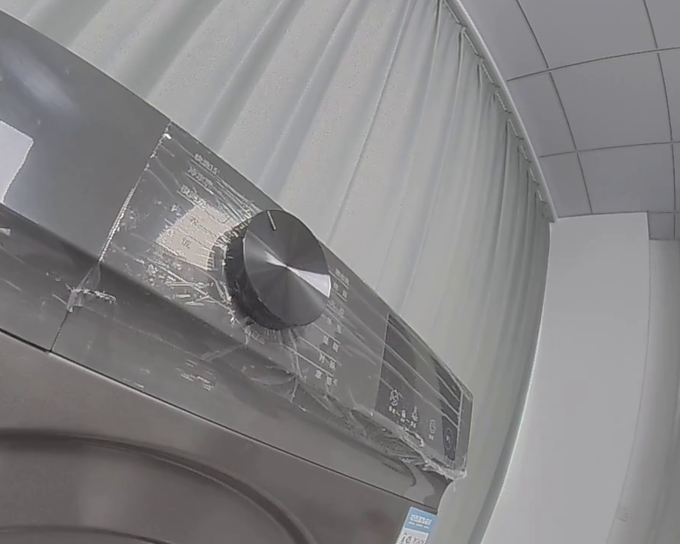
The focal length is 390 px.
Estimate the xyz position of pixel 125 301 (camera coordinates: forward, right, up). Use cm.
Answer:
(14.1, -8.4, -0.9)

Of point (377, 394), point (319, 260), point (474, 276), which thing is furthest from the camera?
point (474, 276)

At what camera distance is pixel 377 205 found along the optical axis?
4.214 ft

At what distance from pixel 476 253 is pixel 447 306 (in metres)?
0.391

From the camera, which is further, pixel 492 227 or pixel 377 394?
pixel 492 227

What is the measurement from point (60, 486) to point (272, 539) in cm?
13.6

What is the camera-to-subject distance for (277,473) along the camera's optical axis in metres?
0.197

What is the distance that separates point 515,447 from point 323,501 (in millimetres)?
2531

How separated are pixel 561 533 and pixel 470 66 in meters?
2.530

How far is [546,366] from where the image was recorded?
2532 millimetres

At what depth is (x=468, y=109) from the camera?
1986 millimetres

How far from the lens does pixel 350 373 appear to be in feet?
0.780

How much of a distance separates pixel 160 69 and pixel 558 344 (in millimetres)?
2731

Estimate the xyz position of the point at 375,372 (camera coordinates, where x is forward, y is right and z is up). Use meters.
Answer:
(0.261, 0.025, -0.065)

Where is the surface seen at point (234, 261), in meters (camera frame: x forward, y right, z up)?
(0.175, -0.047, 0.006)

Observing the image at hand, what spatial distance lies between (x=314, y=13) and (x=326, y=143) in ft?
1.486

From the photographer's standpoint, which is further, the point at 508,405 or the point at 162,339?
the point at 508,405

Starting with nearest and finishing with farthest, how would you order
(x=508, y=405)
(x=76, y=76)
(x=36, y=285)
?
(x=36, y=285) → (x=76, y=76) → (x=508, y=405)

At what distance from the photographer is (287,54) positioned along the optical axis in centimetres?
106.2

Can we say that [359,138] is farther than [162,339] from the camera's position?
Yes

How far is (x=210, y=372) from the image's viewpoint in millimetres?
170

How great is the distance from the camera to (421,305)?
1.449 metres

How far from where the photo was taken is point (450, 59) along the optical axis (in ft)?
6.296
